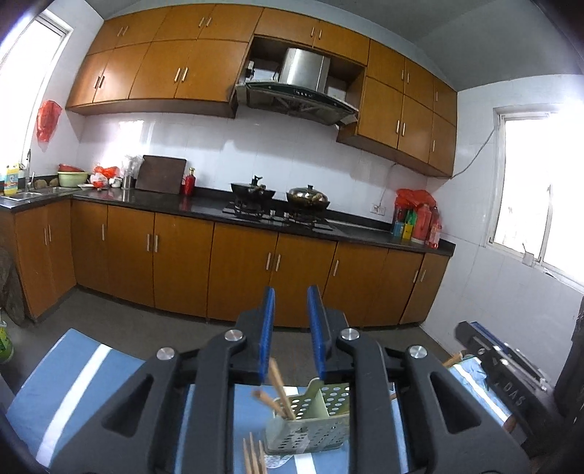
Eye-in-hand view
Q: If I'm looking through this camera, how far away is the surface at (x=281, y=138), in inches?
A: 67.0 inches
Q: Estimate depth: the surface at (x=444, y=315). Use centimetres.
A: 157.4 centimetres
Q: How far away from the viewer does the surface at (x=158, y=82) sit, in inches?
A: 42.5 inches
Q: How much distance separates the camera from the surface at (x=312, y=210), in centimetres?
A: 154.8 centimetres
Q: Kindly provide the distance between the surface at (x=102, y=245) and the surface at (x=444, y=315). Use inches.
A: 107.8 inches
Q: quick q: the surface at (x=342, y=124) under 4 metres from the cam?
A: Yes
